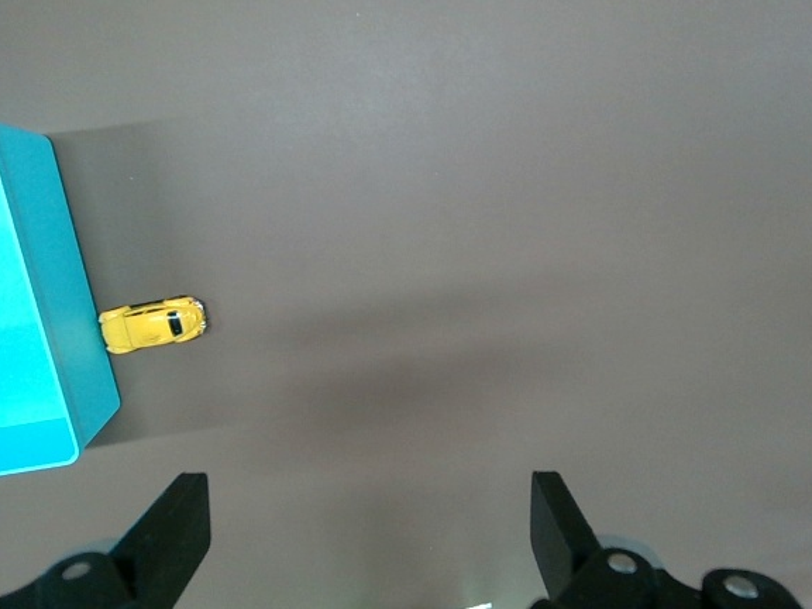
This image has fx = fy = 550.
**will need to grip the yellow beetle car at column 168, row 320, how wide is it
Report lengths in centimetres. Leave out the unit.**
4.4

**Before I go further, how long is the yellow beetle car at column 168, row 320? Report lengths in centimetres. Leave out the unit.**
10.9

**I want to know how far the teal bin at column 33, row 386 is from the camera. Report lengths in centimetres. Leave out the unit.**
60.3

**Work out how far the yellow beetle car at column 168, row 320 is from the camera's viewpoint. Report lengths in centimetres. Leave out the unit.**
56.4

